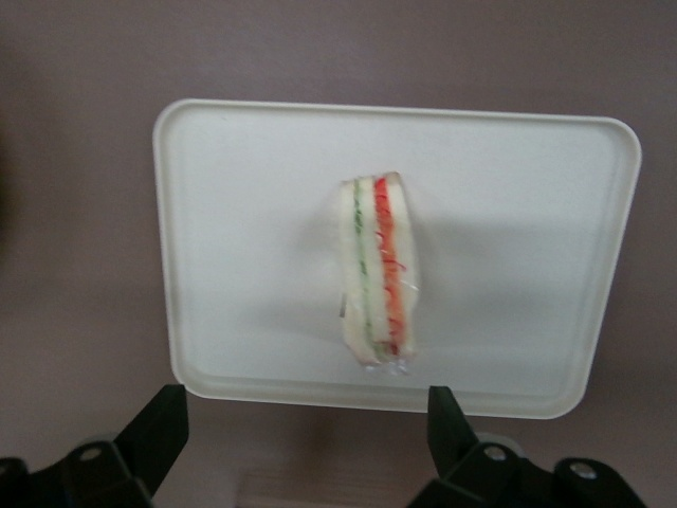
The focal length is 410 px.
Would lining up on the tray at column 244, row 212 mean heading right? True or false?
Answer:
False
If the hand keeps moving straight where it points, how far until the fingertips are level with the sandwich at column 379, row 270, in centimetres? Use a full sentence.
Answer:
Depth-wise, along the approach, the sandwich at column 379, row 270 lies in front of the fingers by 15.5 centimetres.
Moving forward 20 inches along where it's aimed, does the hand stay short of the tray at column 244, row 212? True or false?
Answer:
False
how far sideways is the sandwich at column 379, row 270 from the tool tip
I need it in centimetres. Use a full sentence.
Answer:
Relative to the jaws, the side-to-side position of the sandwich at column 379, row 270 is 4.2 centimetres right.
